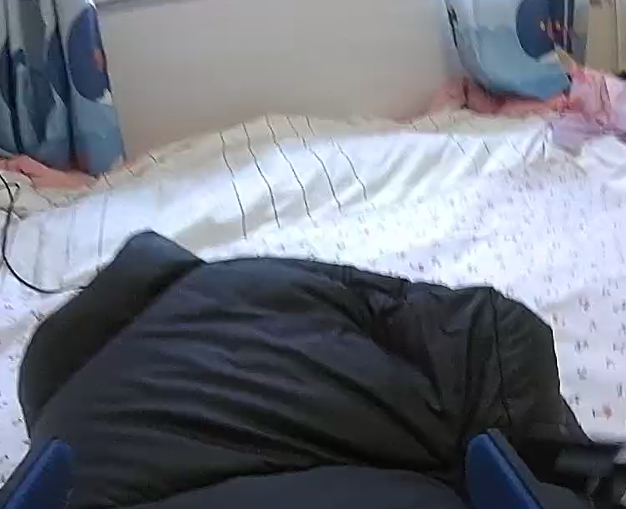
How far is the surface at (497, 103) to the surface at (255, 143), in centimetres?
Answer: 74
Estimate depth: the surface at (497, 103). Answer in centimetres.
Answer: 138
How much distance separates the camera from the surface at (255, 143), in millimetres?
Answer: 1103
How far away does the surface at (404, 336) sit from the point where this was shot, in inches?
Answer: 10
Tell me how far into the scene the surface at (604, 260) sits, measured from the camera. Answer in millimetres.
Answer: 644
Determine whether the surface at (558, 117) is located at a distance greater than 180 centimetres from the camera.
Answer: No
